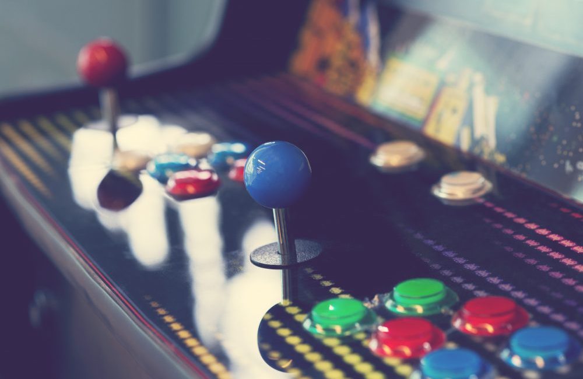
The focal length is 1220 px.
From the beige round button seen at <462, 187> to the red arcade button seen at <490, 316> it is 153 mm.
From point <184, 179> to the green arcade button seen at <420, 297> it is 202 mm.
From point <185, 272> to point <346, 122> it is 244 mm.
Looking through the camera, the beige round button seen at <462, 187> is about 669 mm away.
